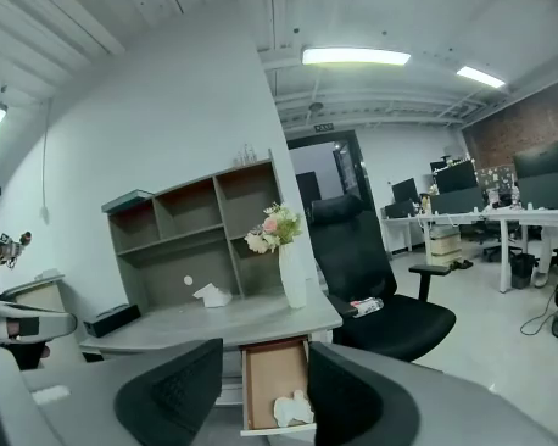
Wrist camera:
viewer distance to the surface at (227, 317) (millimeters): 567
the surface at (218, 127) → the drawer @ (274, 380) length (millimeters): 1084
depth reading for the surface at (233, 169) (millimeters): 742
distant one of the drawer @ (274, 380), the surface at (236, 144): surface at (236, 144)
